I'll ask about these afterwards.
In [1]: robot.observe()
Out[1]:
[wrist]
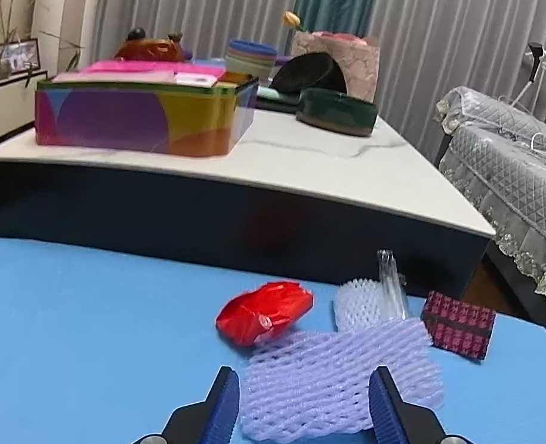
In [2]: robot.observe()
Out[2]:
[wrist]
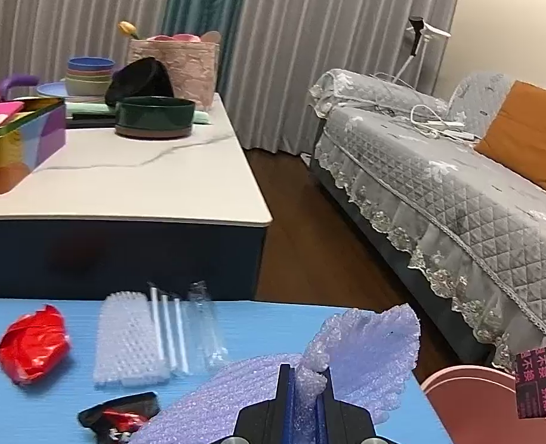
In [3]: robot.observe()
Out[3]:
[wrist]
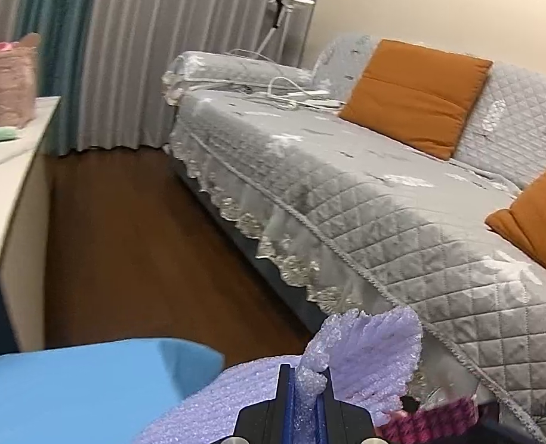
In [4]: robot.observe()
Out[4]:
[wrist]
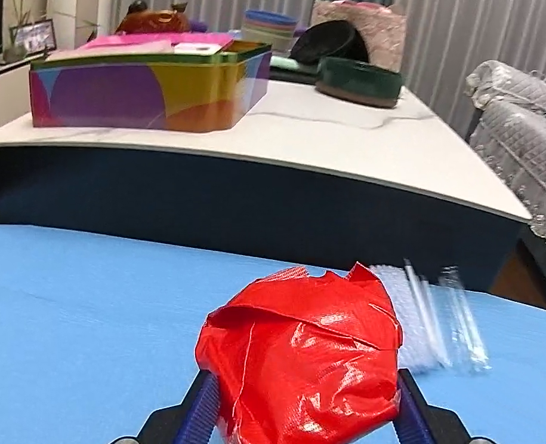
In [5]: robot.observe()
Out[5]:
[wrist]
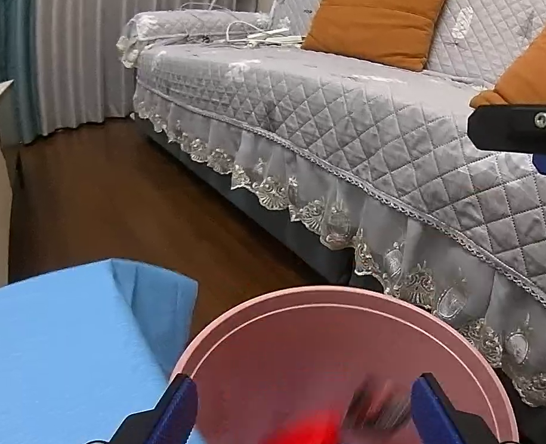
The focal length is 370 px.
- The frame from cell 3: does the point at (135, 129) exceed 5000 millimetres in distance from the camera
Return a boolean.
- False
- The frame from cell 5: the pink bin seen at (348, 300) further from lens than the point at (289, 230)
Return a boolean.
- False
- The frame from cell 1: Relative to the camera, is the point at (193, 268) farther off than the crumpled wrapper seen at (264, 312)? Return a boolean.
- True
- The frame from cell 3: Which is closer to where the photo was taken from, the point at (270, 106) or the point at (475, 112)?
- The point at (475, 112).
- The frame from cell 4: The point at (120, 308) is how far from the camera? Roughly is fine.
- 268 millimetres.
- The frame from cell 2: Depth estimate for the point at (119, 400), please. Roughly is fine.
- 233 millimetres.
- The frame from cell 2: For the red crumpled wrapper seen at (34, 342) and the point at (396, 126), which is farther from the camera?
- The point at (396, 126).
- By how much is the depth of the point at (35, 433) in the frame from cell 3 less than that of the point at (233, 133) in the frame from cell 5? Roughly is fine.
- 599 millimetres.
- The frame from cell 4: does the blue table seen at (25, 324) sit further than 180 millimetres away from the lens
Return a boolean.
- True
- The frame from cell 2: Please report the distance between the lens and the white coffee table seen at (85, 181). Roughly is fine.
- 382 millimetres.
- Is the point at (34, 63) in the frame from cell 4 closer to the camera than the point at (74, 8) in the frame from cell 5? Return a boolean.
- True
